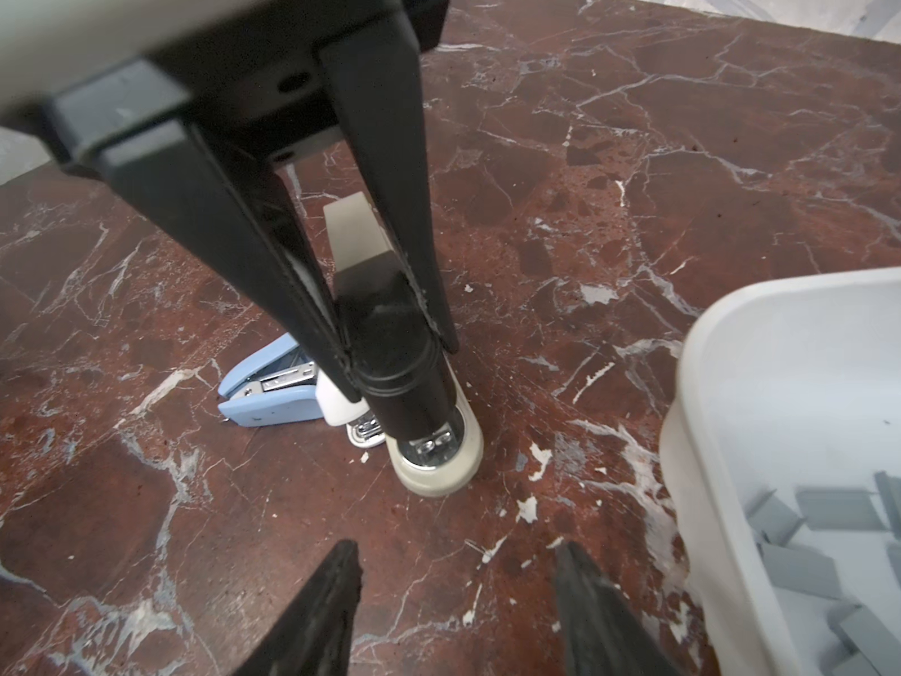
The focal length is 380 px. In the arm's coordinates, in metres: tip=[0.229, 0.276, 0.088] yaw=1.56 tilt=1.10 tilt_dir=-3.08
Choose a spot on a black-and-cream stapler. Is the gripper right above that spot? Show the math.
Black-and-cream stapler: at (416, 410)
Spot straight below the gripper: (476, 589)
Error right in the picture ≈ -0.007 m
Error up in the picture ≈ 0.035 m
Picture right, in the arm's axes = (cos(yaw), sin(yaw)) = (cos(1.56), sin(1.56)) = (0.011, 1.000)
Picture up, in the arm's axes = (-sin(yaw), cos(yaw)) = (-1.000, 0.011)
Move = error right * picture right + error up * picture up = -0.007 * (0.011, 1.000) + 0.035 * (-1.000, 0.011) = (-0.035, -0.007) m
Goal = tip + move = (0.229, 0.276) + (-0.035, -0.007) = (0.194, 0.269) m
Distance to move = sqrt((-0.035)^2 + (-0.007)^2) = 0.036 m
Lined up (within 0.02 m)? 0.036 >= 0.02, so no
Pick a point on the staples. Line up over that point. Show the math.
Staples: at (840, 510)
Spot straight below the gripper: (476, 589)
Error right in the picture ≈ 0.148 m
Error up in the picture ≈ 0.022 m
Picture right, in the arm's axes = (cos(yaw), sin(yaw)) = (cos(1.56), sin(1.56)) = (0.011, 1.000)
Picture up, in the arm's axes = (-sin(yaw), cos(yaw)) = (-1.000, 0.011)
Move = error right * picture right + error up * picture up = 0.148 * (0.011, 1.000) + 0.022 * (-1.000, 0.011) = (-0.020, 0.148) m
Goal = tip + move = (0.229, 0.276) + (-0.020, 0.148) = (0.209, 0.424) m
Distance to move = sqrt((-0.020)^2 + 0.148^2) = 0.149 m
Lined up already (within 0.02 m)? 0.149 >= 0.02, so no
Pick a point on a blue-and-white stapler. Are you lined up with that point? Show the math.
Blue-and-white stapler: at (270, 392)
Spot straight below the gripper: (476, 589)
Error right in the picture ≈ -0.098 m
Error up in the picture ≈ 0.080 m
Picture right, in the arm's axes = (cos(yaw), sin(yaw)) = (cos(1.56), sin(1.56)) = (0.011, 1.000)
Picture up, in the arm's axes = (-sin(yaw), cos(yaw)) = (-1.000, 0.011)
Move = error right * picture right + error up * picture up = -0.098 * (0.011, 1.000) + 0.080 * (-1.000, 0.011) = (-0.081, -0.097) m
Goal = tip + move = (0.229, 0.276) + (-0.081, -0.097) = (0.148, 0.179) m
Distance to move = sqrt((-0.081)^2 + (-0.097)^2) = 0.126 m
Lined up (within 0.02 m)? 0.126 >= 0.02, so no
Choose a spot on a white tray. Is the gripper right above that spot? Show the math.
White tray: at (686, 410)
Spot straight below the gripper: (476, 589)
Error right in the picture ≈ 0.074 m
Error up in the picture ≈ 0.039 m
Picture right, in the arm's axes = (cos(yaw), sin(yaw)) = (cos(1.56), sin(1.56)) = (0.011, 1.000)
Picture up, in the arm's axes = (-sin(yaw), cos(yaw)) = (-1.000, 0.011)
Move = error right * picture right + error up * picture up = 0.074 * (0.011, 1.000) + 0.039 * (-1.000, 0.011) = (-0.038, 0.074) m
Goal = tip + move = (0.229, 0.276) + (-0.038, 0.074) = (0.191, 0.350) m
Distance to move = sqrt((-0.038)^2 + 0.074^2) = 0.083 m
Lined up (within 0.02 m)? 0.083 >= 0.02, so no
